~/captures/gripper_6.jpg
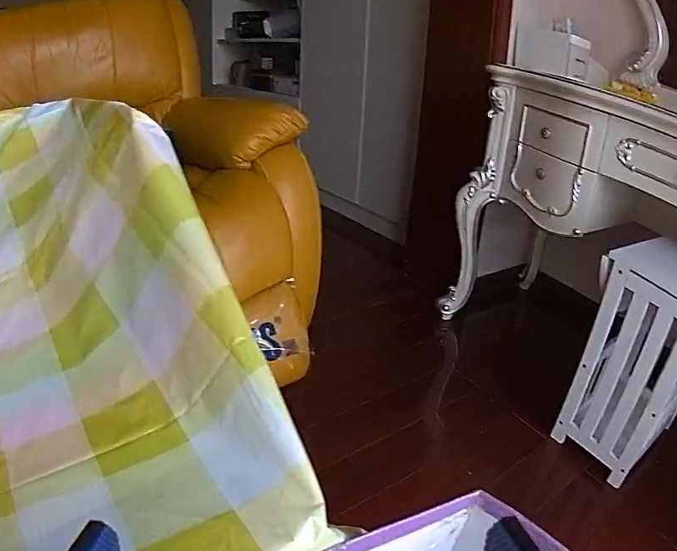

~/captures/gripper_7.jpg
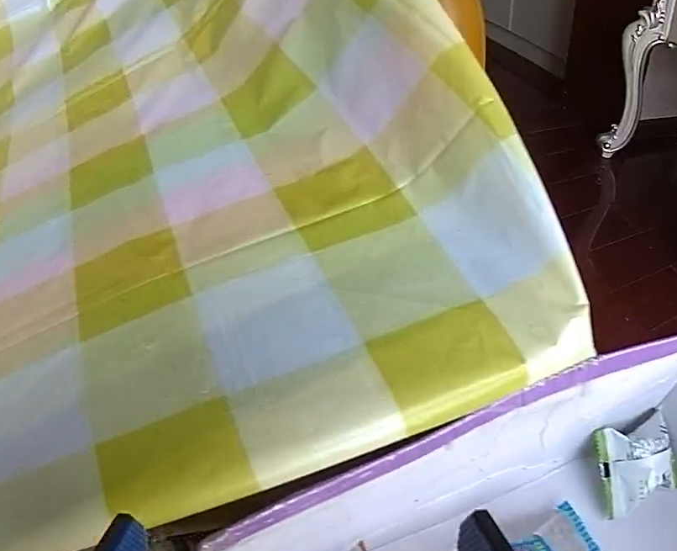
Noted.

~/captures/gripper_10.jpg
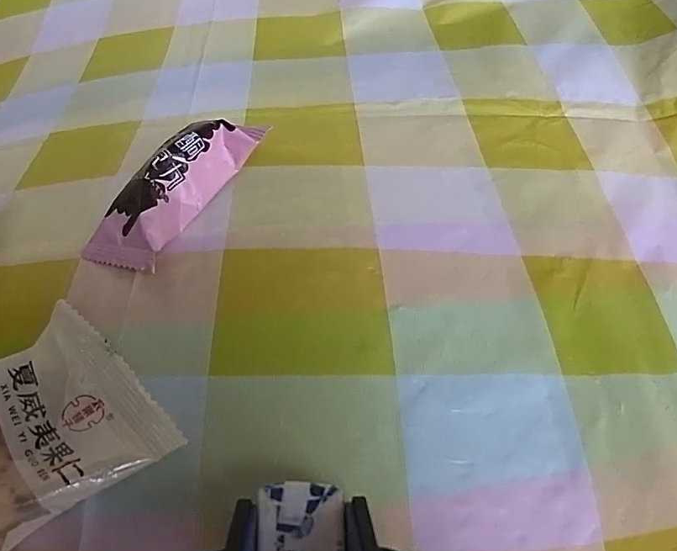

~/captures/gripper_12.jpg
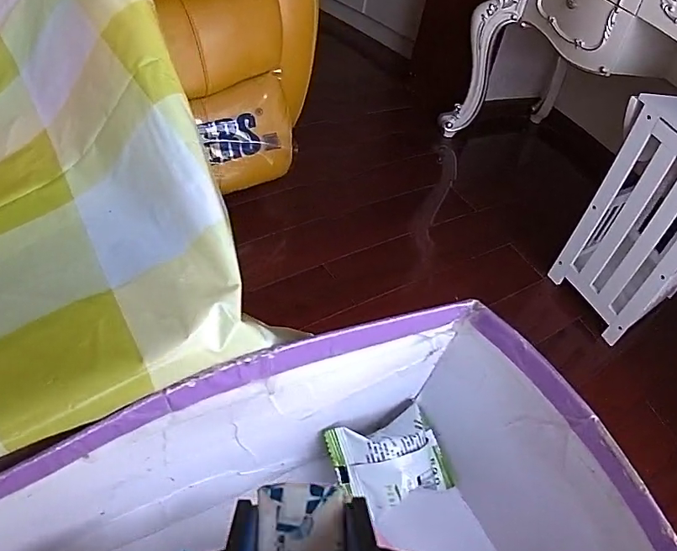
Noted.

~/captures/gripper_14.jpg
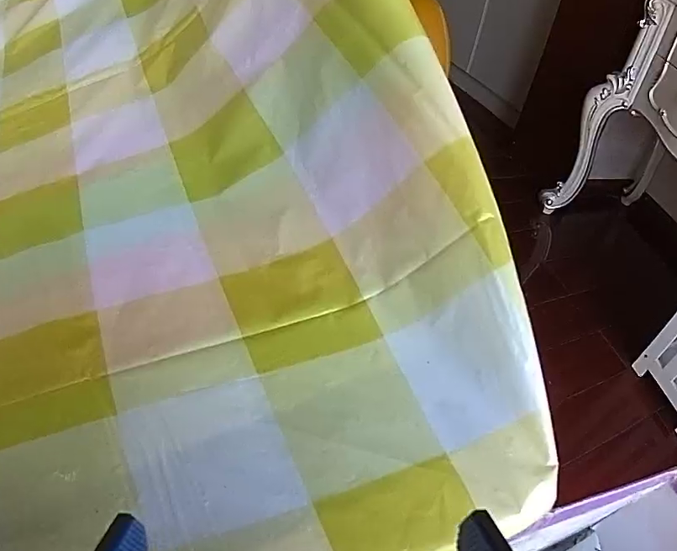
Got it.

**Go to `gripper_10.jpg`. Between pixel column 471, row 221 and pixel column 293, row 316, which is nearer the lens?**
pixel column 293, row 316

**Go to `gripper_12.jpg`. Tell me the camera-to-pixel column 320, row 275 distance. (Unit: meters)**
approximately 1.04m

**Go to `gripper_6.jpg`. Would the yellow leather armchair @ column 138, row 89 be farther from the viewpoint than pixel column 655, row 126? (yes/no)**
yes

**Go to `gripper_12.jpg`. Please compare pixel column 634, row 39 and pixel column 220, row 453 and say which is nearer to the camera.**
pixel column 220, row 453

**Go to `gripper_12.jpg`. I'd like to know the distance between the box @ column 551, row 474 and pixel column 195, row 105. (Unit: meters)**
approximately 0.88m

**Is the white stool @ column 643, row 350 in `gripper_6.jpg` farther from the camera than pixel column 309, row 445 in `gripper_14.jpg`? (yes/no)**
yes

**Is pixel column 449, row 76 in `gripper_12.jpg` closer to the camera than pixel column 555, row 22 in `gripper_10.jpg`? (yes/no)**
no

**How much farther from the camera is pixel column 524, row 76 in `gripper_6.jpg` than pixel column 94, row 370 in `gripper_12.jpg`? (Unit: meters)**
1.06m

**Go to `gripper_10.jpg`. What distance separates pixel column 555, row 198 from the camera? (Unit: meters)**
approximately 0.22m

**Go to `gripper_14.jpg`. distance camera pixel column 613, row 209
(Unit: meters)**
approximately 1.61m

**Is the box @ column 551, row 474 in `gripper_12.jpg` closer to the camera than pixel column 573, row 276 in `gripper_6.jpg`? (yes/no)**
yes

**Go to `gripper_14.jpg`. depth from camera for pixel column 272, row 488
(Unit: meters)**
approximately 0.17m

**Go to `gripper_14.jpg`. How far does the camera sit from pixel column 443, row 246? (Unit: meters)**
approximately 0.22m

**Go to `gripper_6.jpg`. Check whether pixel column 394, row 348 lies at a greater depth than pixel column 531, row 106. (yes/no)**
yes

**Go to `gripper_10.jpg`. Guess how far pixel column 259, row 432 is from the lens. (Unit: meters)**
approximately 0.14m

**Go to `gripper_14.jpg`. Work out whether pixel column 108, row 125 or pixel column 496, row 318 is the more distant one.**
pixel column 108, row 125

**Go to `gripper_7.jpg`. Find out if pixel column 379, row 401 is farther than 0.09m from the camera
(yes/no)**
yes

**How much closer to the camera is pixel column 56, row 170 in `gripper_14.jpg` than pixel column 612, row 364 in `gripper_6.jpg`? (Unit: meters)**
0.72m

